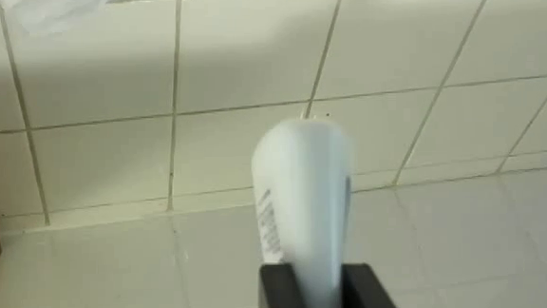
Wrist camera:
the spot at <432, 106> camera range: 61.8 centimeters
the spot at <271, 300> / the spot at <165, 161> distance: 44.7 centimeters
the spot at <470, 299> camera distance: 64.1 centimeters
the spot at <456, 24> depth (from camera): 54.3 centimeters
